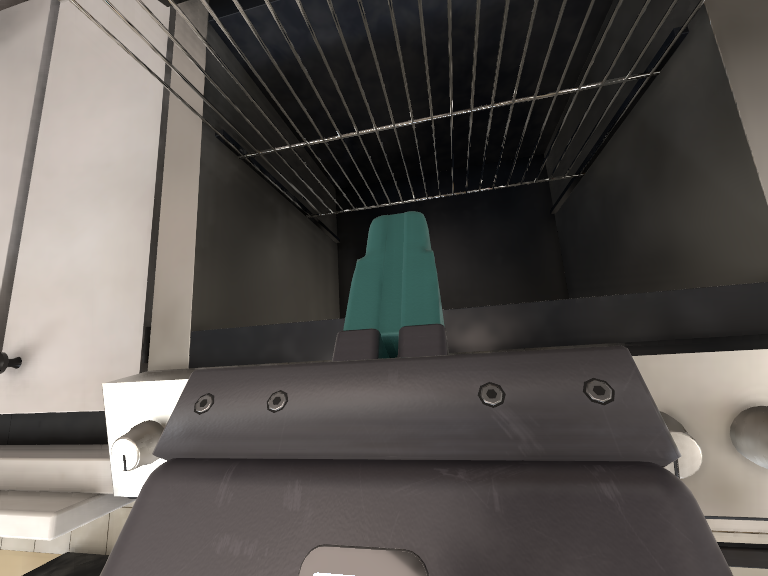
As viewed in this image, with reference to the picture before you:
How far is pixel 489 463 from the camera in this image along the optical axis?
5.3 cm

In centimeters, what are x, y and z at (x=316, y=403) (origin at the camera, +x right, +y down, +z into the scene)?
(-1.4, 2.3, 6.6)

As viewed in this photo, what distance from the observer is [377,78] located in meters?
0.618

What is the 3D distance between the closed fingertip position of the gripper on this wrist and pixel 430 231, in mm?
821

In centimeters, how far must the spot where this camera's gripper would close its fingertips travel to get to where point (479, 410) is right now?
8.1

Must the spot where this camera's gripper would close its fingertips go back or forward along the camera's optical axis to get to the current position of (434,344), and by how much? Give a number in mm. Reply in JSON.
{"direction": "back", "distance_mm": 55}

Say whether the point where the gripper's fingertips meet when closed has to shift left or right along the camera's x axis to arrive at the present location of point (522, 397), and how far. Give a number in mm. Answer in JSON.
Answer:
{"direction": "right", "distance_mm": 16}

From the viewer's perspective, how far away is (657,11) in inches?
16.18

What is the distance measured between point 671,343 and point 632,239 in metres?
0.306

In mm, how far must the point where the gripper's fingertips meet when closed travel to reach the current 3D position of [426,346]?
62

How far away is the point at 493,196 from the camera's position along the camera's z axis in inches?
35.73

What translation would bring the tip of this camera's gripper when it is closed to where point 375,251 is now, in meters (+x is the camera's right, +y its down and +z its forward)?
(-0.011, 0.003, -0.026)

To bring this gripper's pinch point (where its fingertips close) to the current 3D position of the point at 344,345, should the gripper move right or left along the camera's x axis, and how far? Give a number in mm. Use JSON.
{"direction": "left", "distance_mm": 18}

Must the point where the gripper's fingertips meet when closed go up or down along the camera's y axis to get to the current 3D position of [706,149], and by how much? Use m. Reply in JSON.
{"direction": "up", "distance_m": 0.138}

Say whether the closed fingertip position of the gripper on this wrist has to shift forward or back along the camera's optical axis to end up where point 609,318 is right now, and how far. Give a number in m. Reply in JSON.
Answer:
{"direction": "forward", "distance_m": 0.177}

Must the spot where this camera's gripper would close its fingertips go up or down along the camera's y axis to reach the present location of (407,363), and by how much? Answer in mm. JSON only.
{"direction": "down", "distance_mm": 30}

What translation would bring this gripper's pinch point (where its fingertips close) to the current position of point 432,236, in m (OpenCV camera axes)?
(0.129, -0.132, 0.794)

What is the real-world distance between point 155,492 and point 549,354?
0.078 m

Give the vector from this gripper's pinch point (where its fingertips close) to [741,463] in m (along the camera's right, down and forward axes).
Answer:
(0.254, 0.143, 0.108)

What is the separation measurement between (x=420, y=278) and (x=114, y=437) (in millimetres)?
429
